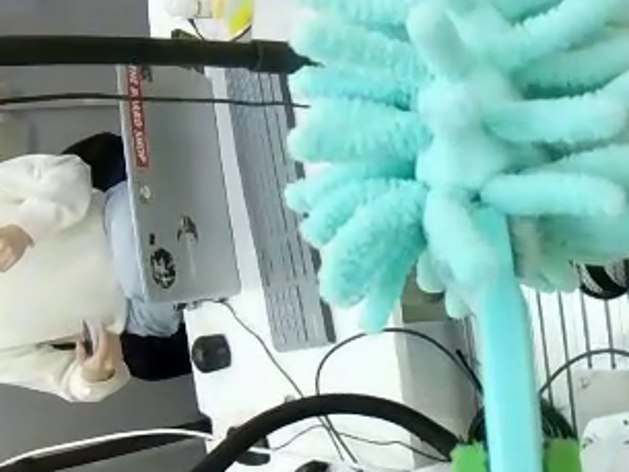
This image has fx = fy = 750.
Weighing the surface at [147, 215] against the surface at [223, 351] for camera distance, the nearer is the surface at [147, 215].
Weighing the surface at [95, 470] against the surface at [36, 369] for camera distance, the nearer is the surface at [36, 369].
Weighing the surface at [196, 359] against the surface at [93, 345] for camera distance, the nearer is the surface at [196, 359].
